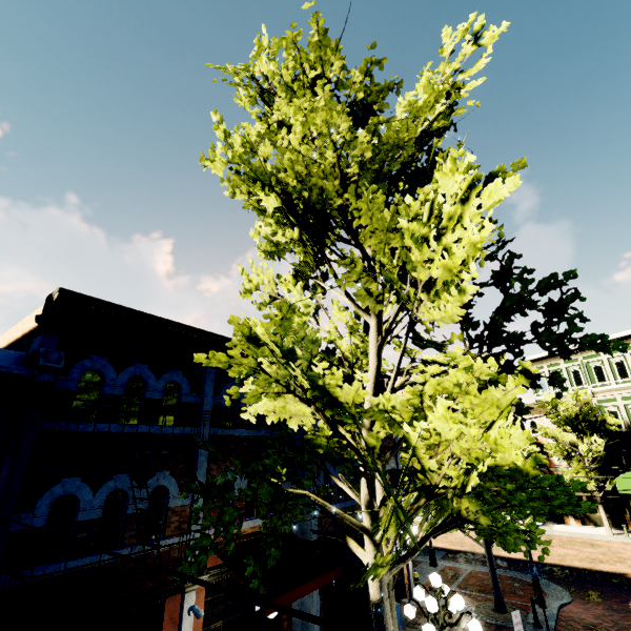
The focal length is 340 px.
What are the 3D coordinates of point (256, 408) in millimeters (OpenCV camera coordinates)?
(-1234, 1939, 7012)

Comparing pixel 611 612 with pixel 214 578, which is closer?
pixel 214 578

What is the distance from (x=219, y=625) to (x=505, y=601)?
1282cm

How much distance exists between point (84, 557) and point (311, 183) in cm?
865

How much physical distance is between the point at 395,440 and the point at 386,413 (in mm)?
12969

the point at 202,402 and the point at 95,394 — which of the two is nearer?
the point at 95,394

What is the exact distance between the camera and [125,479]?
7.50 m

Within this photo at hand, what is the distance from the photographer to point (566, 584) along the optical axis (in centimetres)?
1645

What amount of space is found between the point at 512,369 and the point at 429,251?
112 inches

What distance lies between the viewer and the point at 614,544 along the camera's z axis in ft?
74.7

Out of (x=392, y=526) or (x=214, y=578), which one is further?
(x=214, y=578)

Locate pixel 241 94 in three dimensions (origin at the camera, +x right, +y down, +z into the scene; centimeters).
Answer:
(-220, -659, 997)

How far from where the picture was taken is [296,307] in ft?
36.1

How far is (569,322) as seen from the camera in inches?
214

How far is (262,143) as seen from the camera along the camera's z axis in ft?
24.6

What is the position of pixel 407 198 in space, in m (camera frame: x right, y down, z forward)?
(1.53, -1.94, 5.57)

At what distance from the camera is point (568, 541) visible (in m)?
23.7

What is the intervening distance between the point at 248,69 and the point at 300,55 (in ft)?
7.87

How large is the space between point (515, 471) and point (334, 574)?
22.1 feet

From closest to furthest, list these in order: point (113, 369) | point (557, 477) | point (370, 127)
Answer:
point (557, 477) < point (370, 127) < point (113, 369)

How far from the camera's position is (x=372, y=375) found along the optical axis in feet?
23.5

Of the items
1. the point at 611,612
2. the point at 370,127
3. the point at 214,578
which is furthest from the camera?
the point at 611,612

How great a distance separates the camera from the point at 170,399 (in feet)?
29.5
